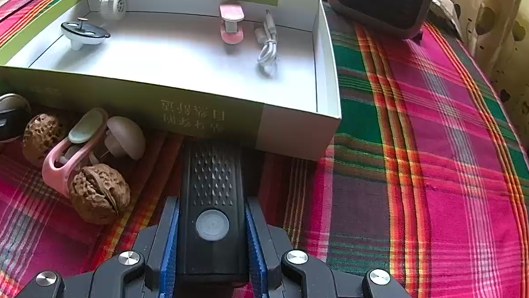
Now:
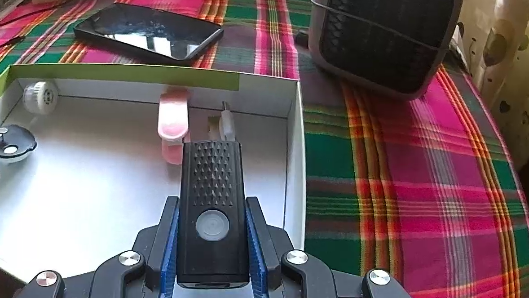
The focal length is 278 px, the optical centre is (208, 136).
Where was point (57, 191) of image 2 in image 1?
[129, 61]
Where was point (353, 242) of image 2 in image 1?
[370, 107]
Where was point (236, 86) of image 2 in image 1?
[276, 2]
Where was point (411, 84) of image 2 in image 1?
[407, 22]
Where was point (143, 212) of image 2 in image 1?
[206, 71]
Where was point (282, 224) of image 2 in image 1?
[314, 85]
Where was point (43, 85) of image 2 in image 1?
out of view
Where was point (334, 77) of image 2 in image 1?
[347, 18]
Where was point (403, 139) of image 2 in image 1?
[402, 60]
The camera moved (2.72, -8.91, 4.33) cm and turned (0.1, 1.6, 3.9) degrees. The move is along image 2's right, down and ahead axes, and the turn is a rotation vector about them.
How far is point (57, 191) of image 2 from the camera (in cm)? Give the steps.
Same point in image 1: (129, 61)
Lens distortion: too large to triangulate
Depth ≈ 15.9 cm
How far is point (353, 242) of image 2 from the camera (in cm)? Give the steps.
Same point in image 1: (370, 107)
Lens distortion: too large to triangulate
Depth ≈ 13.5 cm
